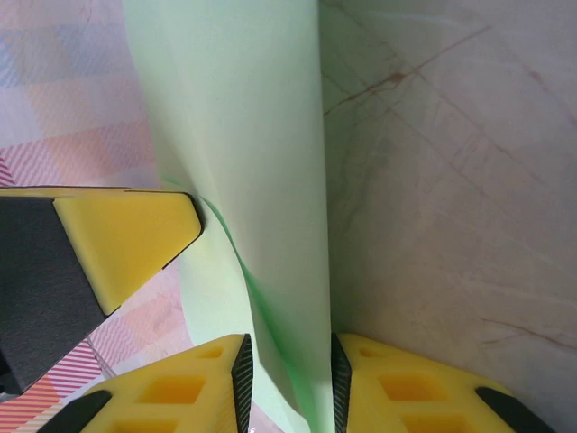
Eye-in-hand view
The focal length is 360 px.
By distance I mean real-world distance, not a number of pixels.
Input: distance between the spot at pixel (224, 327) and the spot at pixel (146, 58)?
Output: 10.4 cm
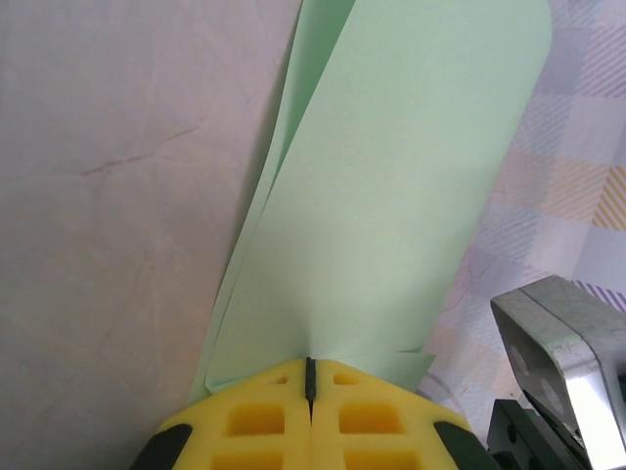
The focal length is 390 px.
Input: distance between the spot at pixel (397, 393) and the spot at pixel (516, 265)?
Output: 20.5 cm
